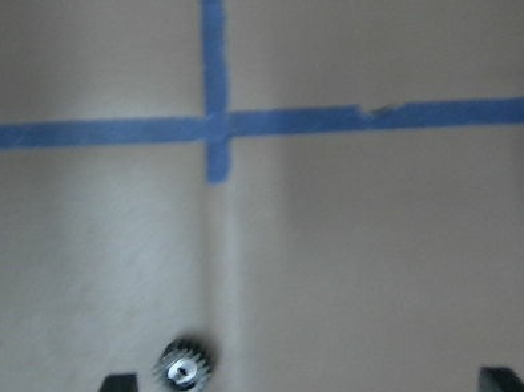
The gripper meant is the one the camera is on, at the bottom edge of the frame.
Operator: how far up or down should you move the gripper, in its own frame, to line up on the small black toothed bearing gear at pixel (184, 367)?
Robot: down by 3.4 cm
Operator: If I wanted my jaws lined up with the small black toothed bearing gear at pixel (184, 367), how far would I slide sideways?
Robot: left by 4.3 cm
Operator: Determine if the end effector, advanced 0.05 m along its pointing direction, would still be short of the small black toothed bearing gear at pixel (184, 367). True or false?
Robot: true
